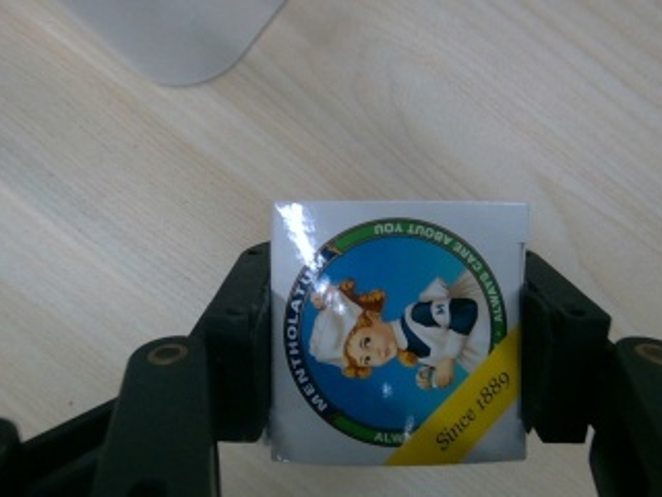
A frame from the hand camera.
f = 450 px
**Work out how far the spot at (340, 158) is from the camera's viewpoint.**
approximately 16.7 cm

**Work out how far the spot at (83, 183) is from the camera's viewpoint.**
approximately 16.6 cm

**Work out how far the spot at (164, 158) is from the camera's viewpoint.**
approximately 16.6 cm

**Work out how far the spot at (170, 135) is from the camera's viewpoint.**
approximately 16.7 cm

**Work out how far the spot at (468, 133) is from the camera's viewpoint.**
approximately 16.8 cm

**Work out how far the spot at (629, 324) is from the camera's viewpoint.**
approximately 16.8 cm

